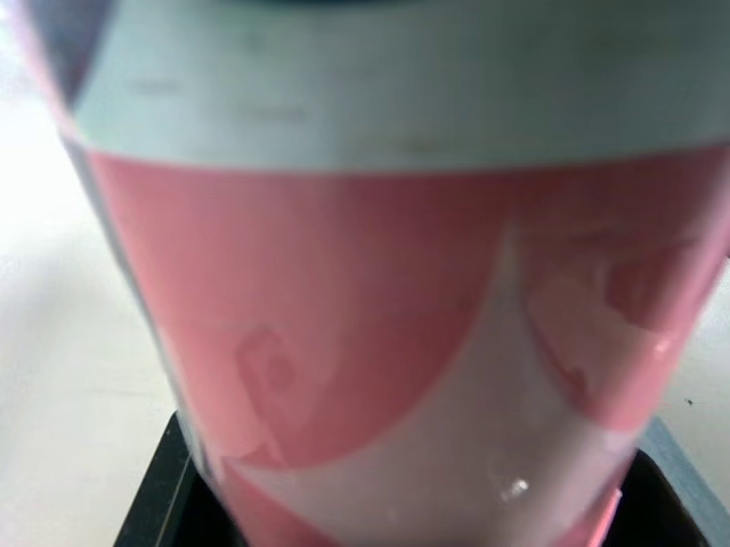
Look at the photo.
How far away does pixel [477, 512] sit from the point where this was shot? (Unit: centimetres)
approximately 7.6 centimeters
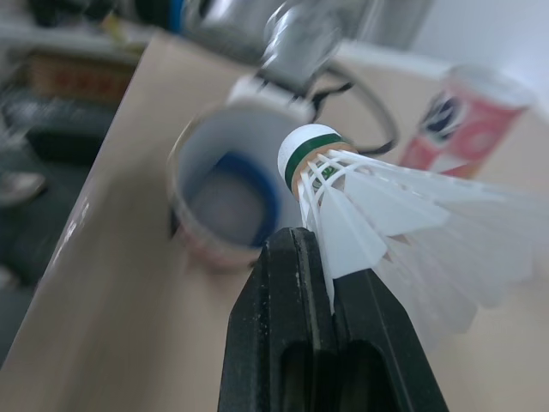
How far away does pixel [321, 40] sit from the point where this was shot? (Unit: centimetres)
approximately 25.1 centimeters
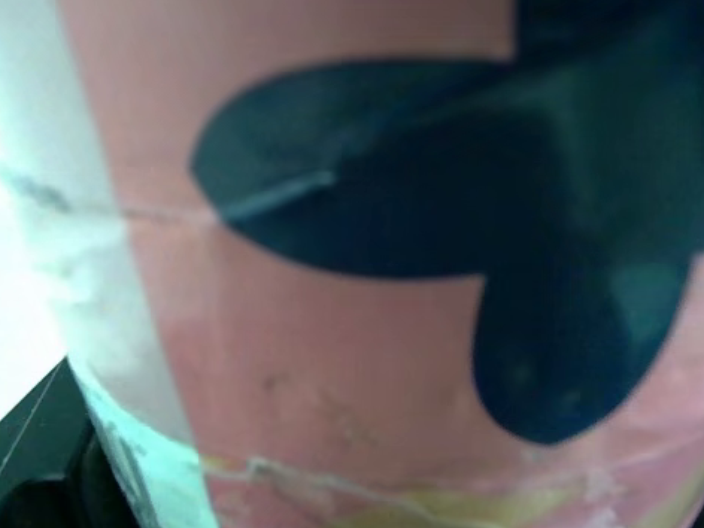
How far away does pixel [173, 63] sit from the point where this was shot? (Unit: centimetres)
approximately 4.4 centimeters
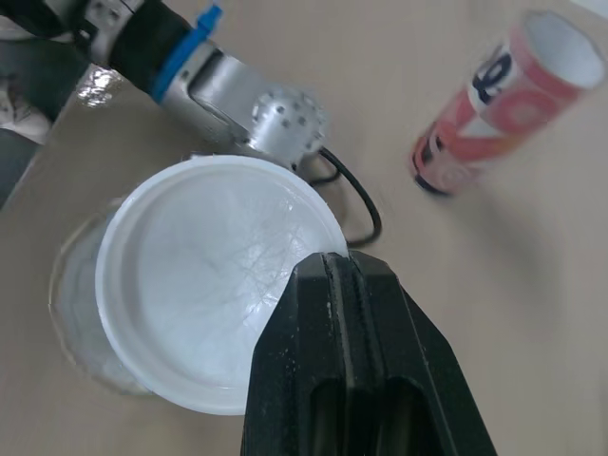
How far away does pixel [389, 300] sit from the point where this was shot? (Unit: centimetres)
approximately 6.8 centimeters
